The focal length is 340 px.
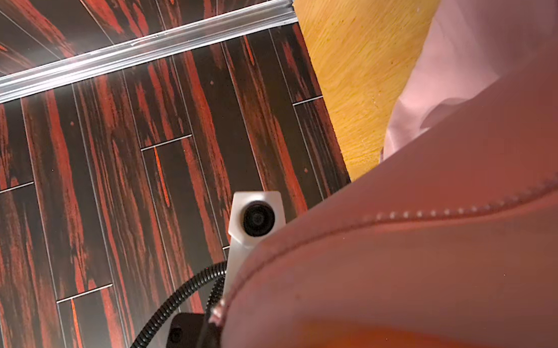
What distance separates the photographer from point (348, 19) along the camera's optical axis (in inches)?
19.58

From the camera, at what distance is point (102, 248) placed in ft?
2.10

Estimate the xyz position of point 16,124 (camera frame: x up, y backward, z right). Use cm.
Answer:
(9.7, -62.9, -55.6)

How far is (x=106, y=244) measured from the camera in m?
0.64

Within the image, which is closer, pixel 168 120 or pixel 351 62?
pixel 351 62

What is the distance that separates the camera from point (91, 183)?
25.46 inches

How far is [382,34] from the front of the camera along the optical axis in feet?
1.42

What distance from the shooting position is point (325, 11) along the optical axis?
54.9 cm

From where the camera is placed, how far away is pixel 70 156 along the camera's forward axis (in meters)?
0.64

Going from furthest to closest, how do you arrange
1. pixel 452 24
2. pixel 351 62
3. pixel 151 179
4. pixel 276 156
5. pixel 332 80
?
pixel 276 156 > pixel 151 179 > pixel 332 80 > pixel 351 62 > pixel 452 24

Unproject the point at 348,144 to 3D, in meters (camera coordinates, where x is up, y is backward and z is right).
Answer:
(0.051, -0.623, 0.117)

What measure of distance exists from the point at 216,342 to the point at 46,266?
710 millimetres

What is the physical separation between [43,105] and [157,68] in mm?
256

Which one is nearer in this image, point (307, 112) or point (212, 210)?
point (212, 210)

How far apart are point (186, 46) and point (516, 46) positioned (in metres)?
0.61

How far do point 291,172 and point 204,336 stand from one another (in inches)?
25.24

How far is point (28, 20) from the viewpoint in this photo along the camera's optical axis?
1.535 ft

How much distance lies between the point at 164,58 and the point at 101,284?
459 millimetres

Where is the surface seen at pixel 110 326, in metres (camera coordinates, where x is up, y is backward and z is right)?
(-0.277, -0.631, -0.328)

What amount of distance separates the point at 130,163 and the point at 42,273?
265mm

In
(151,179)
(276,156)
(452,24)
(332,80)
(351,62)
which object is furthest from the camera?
(276,156)

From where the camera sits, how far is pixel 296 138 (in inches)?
28.82
